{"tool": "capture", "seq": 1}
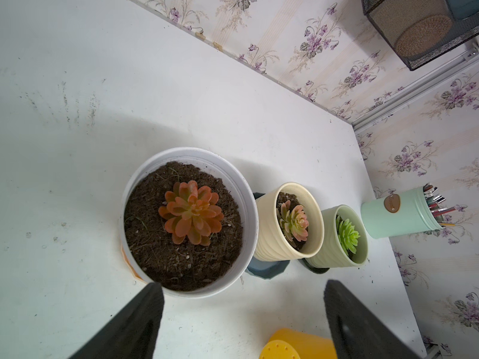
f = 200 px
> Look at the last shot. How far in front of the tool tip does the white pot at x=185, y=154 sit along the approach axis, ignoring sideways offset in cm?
13.6
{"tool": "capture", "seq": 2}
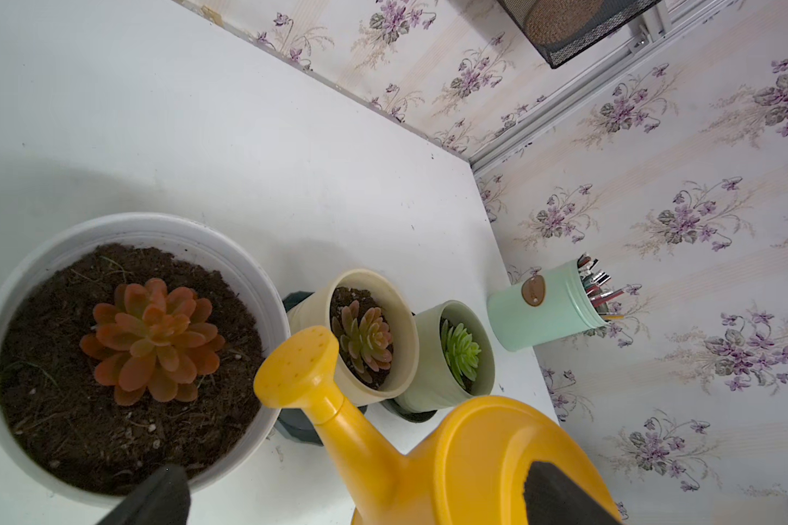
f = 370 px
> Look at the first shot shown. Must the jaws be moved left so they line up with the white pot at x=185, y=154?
Yes
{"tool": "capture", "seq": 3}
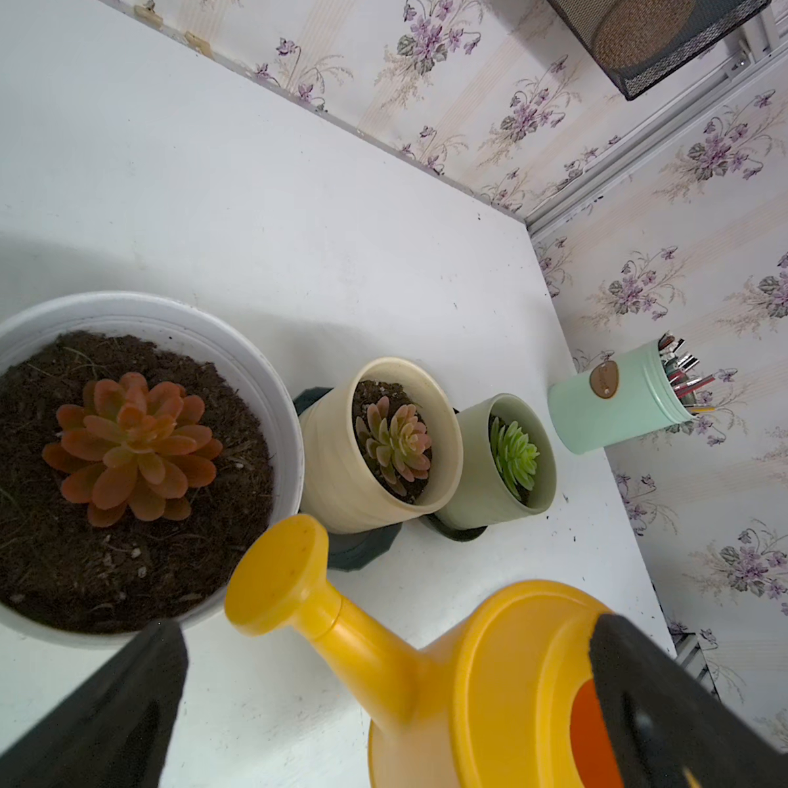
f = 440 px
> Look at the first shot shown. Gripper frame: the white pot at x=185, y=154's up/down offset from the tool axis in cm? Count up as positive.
1.2
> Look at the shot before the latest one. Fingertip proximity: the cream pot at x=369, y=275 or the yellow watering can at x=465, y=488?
yellow watering can
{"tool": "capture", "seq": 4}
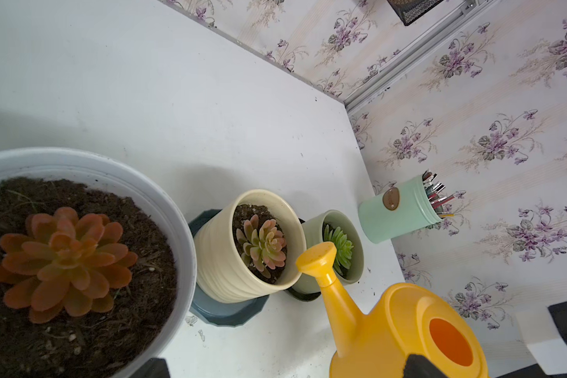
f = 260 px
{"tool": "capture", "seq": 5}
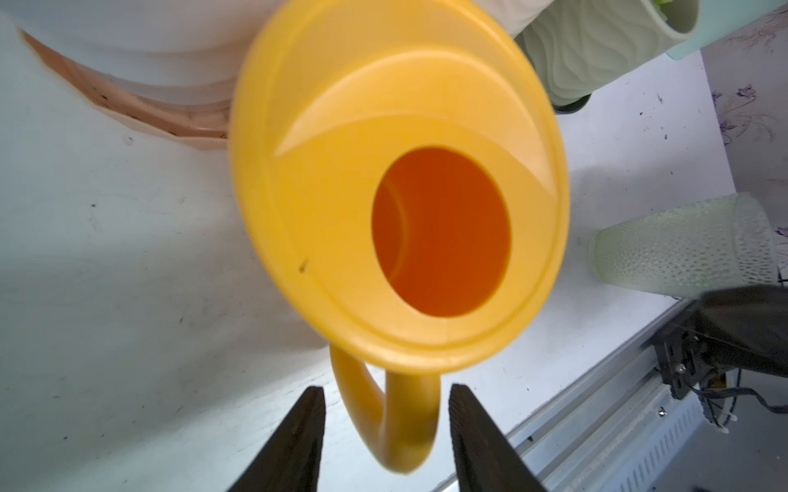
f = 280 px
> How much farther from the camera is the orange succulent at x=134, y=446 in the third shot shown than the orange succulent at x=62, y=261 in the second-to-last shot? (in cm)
3.3
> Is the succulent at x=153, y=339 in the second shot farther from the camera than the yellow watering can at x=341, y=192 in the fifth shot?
Yes
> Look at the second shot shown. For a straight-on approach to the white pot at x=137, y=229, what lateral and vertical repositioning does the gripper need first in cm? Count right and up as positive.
(-11.9, 2.0)
